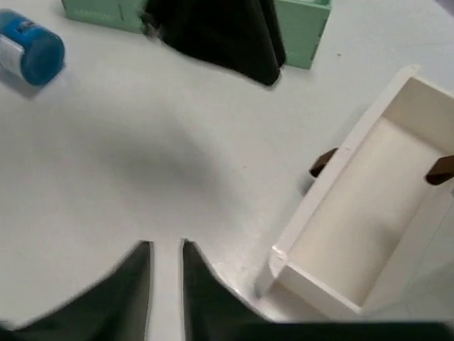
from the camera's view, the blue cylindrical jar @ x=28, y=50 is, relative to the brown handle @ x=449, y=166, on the left.
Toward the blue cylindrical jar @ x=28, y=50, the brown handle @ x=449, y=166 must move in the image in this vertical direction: up.
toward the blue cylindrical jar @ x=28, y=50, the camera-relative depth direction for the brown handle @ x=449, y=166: farther
